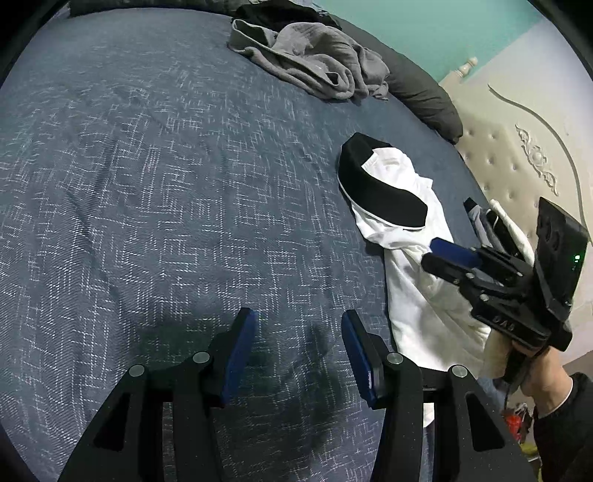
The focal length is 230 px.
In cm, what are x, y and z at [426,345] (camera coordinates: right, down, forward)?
(12.7, 9.7, 18.9)

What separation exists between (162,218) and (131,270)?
0.133 feet

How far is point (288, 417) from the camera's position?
0.367 feet

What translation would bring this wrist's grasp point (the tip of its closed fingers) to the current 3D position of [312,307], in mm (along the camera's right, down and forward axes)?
(9, 8, 32)

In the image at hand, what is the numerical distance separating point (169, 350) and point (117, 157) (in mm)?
135

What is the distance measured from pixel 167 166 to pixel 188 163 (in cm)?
1.7

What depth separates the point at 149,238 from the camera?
0.118m

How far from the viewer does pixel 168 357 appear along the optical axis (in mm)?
100

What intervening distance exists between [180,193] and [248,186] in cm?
5.5

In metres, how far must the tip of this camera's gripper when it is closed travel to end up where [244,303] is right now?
0.036

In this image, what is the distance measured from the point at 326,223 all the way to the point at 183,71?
0.814 feet

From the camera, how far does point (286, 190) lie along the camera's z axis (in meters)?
0.190

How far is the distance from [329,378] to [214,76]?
1.085 ft

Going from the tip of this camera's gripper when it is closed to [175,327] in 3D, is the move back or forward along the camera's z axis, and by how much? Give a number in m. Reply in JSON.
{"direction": "back", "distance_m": 0.021}

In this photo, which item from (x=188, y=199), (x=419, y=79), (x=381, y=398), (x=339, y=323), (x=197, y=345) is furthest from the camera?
(x=419, y=79)

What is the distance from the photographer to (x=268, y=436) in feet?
0.326

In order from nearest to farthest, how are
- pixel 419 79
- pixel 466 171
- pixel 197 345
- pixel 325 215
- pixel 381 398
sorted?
pixel 381 398
pixel 197 345
pixel 325 215
pixel 419 79
pixel 466 171

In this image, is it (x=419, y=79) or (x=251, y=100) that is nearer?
(x=251, y=100)

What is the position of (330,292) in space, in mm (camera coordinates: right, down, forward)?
(24, 34, 175)

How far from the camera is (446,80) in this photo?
2.827 feet

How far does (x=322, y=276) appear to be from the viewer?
178 mm

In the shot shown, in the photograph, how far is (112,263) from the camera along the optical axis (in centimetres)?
9.8

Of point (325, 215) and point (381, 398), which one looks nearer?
point (381, 398)

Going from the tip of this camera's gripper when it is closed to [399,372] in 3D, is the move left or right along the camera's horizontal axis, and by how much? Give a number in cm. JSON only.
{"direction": "right", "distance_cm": 3.5}

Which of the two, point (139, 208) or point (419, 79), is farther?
point (419, 79)

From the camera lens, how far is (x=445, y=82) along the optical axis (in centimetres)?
86.9

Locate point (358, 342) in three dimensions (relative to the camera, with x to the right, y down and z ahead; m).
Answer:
(0.024, 0.039, 0.087)
